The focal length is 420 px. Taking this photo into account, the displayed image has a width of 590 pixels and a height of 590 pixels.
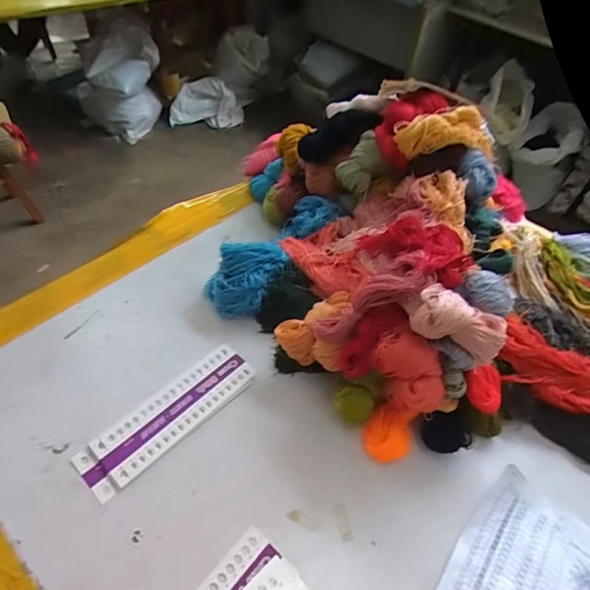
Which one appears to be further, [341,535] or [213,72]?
[213,72]

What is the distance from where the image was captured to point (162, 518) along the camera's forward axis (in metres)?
0.563

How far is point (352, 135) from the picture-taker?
0.869 meters

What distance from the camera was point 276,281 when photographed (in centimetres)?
76.0

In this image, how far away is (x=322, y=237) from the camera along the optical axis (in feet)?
2.650

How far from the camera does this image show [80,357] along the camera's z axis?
0.709 m

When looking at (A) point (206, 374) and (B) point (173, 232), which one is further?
(B) point (173, 232)

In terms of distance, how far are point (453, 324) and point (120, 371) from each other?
0.522 meters

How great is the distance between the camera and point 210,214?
967mm

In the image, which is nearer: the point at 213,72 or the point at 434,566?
the point at 434,566

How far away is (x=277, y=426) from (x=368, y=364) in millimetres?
178

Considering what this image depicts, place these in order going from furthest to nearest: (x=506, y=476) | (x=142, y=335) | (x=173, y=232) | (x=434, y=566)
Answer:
(x=173, y=232) → (x=142, y=335) → (x=506, y=476) → (x=434, y=566)

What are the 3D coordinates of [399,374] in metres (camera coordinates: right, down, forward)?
(0.144, 0.110, 0.583)

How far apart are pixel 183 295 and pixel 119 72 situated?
1483mm

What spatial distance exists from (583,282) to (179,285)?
2.615 feet

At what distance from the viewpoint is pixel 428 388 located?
0.581 m

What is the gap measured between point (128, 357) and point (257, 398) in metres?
0.229

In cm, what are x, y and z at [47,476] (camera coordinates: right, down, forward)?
(-34.3, 25.1, 58.5)

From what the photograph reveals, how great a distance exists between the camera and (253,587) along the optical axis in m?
0.456

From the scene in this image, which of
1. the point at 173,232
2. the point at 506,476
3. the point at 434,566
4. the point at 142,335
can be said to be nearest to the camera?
the point at 434,566

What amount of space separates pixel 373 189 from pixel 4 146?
4.503ft

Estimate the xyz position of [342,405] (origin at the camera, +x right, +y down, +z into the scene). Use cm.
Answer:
(7.1, 16.7, 63.9)

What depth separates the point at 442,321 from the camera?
550 millimetres
